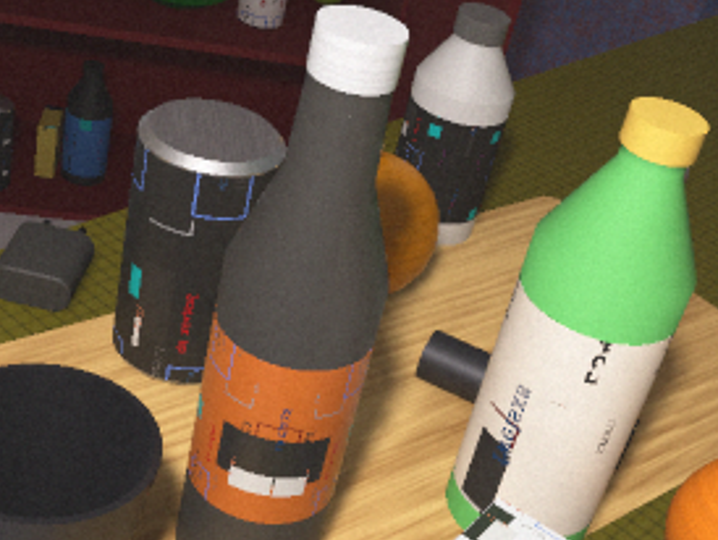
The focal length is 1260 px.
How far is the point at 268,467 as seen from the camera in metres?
0.460

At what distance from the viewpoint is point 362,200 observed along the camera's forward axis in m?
0.421

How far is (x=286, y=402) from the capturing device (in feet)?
1.456

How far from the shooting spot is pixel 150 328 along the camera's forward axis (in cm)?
57.8

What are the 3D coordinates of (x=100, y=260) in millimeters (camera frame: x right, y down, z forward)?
(-138, -5, 671)

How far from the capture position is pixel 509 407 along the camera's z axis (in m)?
0.516

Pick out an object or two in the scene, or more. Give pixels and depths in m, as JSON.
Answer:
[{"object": "cup", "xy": [32, 470], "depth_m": 0.478}, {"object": "bottle", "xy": [585, 331], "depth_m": 0.482}, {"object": "can", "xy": [184, 229], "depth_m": 0.547}]

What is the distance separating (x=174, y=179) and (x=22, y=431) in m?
0.129

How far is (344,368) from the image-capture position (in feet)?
1.455

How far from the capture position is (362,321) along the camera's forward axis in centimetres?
43.5

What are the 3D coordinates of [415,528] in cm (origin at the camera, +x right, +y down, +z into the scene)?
(2.5, 11.4, 54.9)

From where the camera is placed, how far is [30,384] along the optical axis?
1.515ft
